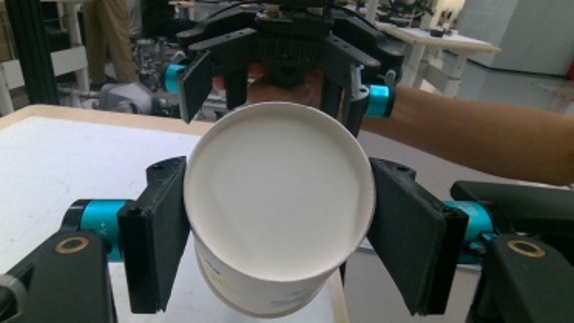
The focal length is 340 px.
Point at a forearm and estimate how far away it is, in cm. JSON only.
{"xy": [511, 141], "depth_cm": 32.4}
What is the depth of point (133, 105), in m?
1.928
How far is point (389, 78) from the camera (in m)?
0.176
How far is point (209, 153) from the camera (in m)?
0.088
